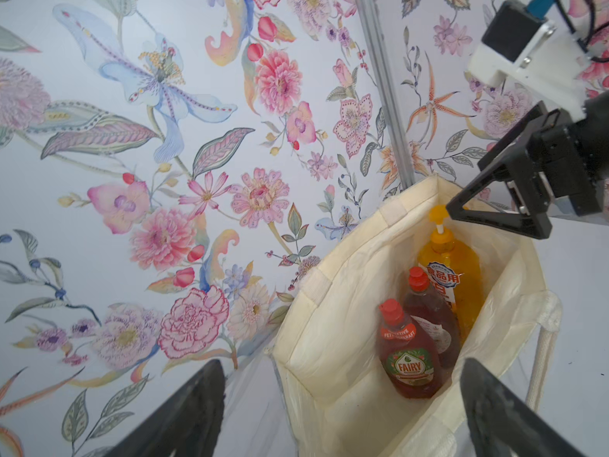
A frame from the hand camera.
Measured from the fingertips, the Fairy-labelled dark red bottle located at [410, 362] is 35.4 cm away.
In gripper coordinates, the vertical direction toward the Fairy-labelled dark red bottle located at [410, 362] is down.
